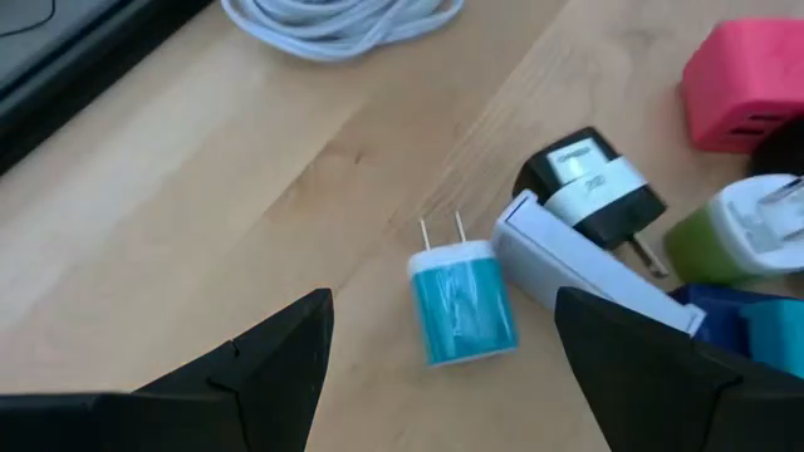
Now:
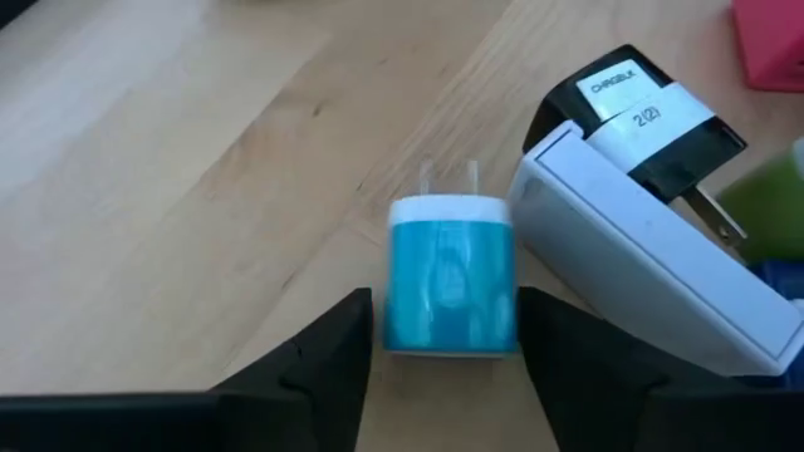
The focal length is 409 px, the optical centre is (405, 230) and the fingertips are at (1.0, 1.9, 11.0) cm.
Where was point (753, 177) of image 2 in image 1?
[688, 221]
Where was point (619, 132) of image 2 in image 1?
[575, 193]
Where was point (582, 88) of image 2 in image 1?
[551, 158]
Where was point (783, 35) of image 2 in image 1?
[712, 114]
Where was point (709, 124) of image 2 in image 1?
[640, 190]
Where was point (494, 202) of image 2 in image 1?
[481, 247]
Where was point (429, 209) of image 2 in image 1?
[434, 259]
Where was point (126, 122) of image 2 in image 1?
[205, 164]
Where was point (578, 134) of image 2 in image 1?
[534, 201]
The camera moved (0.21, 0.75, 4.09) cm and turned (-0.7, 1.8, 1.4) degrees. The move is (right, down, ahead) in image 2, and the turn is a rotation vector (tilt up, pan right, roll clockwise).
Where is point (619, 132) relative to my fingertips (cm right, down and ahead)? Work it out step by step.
In image 1: (575, 193)
Lens distortion: small
Corrected for the turn = (575, 193) rotated by (0.7, -1.8, -1.4) degrees = (559, 185)
Shift in x = 559 − 619 = -60 px
Pixels from centre = 559 − 405 = 154 px
Depth = (focal length × move right − pixels from centre × move ahead) / shift = (409 × 0.21 − 154 × 4.09) / (-60) = (85.89 − 629.86) / (-60) = -543.97 / (-60) = 9.1 cm
Right of the camera = (x − centre x) × depth / focal length = (619 − 405) × 9.1 / 409 = 4.8 cm
Down from the camera = (y − centre y) × depth / focal length = (132 − 230) × 9.1 / 409 = -2.2 cm
Offset = (right, down, depth) − fingertips = (4.8, -2.2, 9.1) − (1.0, 1.9, 11.0) = (3.8, -4.1, -1.9) cm
Is that point where the fingertips would close? no
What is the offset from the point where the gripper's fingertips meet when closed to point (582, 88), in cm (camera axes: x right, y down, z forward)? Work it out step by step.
In image 1: (551, 158)
Lens distortion: small
Corrected for the turn = (551, 158) rotated by (0.7, -1.8, -1.4) degrees = (535, 150)
Shift in y = 150 − 88 = 62 px
Pixels from centre = 150 − 230 = -80 px
Depth = (focal length × move down − pixels from centre × move ahead) / shift = (409 × 0.75 − (-80) × 4.09) / 62 = (306.75 − (-327.2)) / 62 = 633.95 / 62 = 10.2 cm
Right of the camera = (x − centre x) × depth / focal length = (582 − 405) × 10.2 / 409 = 4.4 cm
Down from the camera = (y − centre y) × depth / focal length = (88 − 230) × 10.2 / 409 = -3.5 cm
Offset = (right, down, depth) − fingertips = (4.4, -3.5, 10.2) − (1.0, 1.9, 11.0) = (3.4, -5.4, -0.8) cm
Is that point where the fingertips would close? no
